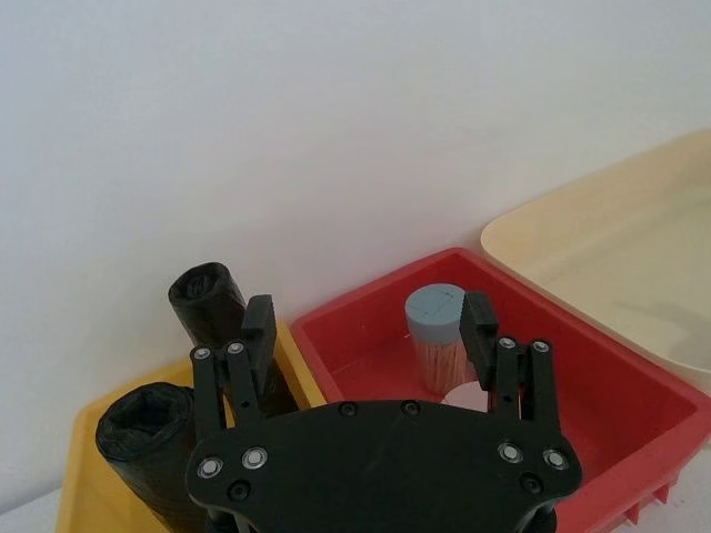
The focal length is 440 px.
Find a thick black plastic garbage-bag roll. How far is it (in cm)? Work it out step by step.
Position in the image: (147, 428)
Opposite edges: (141, 386), (154, 512)
Apparent size = sqrt((154 - 141)**2 + (512 - 386)**2) = 127 px
True size ~ 6.2 cm
Depth = focal length * true size / apparent size = 440 * 6.2 / 127 = 21.5 cm
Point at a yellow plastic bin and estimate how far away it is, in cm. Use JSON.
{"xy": [97, 502], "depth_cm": 30.8}
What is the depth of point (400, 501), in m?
0.093
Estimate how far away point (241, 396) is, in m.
0.138
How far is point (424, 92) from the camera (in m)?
0.366
